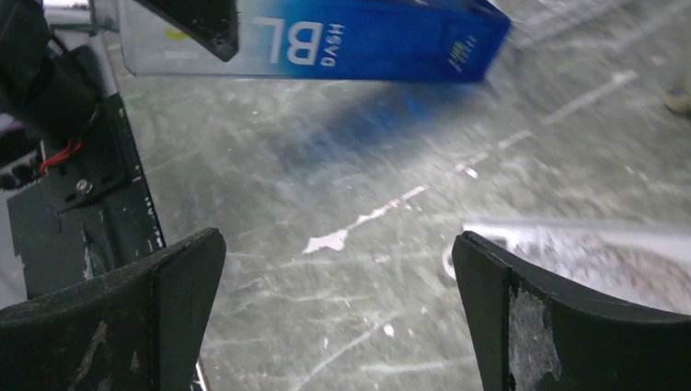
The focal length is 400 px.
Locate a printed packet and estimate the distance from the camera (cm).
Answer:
[601,257], 28.3 cm

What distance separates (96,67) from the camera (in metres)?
0.44

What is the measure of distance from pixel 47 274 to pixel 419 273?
0.31m

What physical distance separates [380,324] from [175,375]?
0.650ft

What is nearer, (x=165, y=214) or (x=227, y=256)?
(x=227, y=256)

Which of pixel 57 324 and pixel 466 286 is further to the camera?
pixel 466 286

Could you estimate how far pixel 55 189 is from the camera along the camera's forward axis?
1.220ft

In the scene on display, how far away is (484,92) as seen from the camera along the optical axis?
356mm

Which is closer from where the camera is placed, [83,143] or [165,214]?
[165,214]

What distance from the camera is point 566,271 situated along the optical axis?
28.2 cm

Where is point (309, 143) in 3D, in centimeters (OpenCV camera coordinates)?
(-3.2, -4.7, 36.2)

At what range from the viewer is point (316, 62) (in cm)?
26.9

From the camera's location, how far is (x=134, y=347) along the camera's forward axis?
9.1cm

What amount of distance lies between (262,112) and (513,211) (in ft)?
0.80

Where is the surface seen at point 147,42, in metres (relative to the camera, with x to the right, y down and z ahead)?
(-0.111, -0.086, 0.224)

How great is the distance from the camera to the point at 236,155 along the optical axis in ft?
1.21

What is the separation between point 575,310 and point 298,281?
0.26 meters

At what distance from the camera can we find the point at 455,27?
291 millimetres
